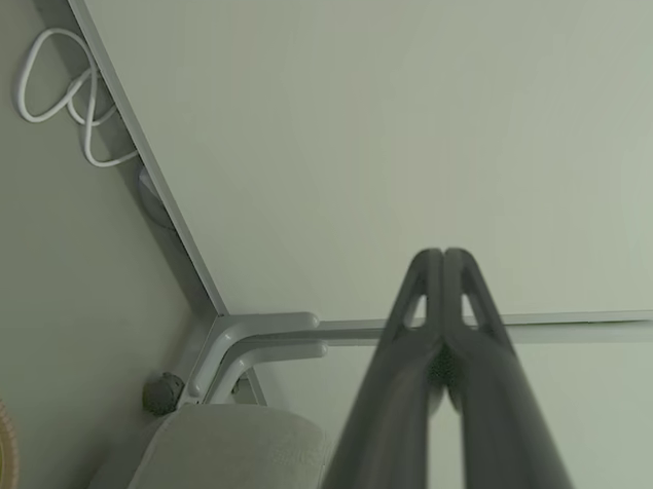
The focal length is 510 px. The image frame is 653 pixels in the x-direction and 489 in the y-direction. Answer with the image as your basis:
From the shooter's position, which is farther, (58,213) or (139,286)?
(139,286)

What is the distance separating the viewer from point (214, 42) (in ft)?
2.188

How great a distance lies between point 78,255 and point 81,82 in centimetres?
24.1

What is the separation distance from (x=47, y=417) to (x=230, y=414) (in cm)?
21.1

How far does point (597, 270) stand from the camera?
29.48 inches

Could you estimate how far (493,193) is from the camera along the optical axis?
708mm

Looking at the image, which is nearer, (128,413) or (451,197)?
(451,197)

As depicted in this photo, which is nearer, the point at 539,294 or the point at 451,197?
the point at 451,197

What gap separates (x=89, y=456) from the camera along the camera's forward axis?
76.5 centimetres

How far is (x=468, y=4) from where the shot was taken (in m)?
0.565

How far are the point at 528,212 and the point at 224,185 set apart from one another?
45.3cm

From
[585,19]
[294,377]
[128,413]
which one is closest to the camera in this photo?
[585,19]

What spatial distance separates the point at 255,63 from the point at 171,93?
128 mm

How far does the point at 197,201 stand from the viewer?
826mm

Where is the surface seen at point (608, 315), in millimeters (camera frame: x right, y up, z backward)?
(490, -129, -802)

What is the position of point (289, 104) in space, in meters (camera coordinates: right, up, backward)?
(-0.045, 0.187, -0.694)

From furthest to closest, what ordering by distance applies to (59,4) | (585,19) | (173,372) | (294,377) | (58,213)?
(294,377)
(173,372)
(58,213)
(59,4)
(585,19)

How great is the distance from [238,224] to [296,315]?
0.207 m

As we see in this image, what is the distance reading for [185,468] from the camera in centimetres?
69.1

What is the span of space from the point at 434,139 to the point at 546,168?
0.167 metres

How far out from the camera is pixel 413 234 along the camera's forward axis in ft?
2.564

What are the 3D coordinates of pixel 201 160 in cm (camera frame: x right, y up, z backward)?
(-17.1, 12.1, -78.0)

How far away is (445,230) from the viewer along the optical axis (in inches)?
30.15
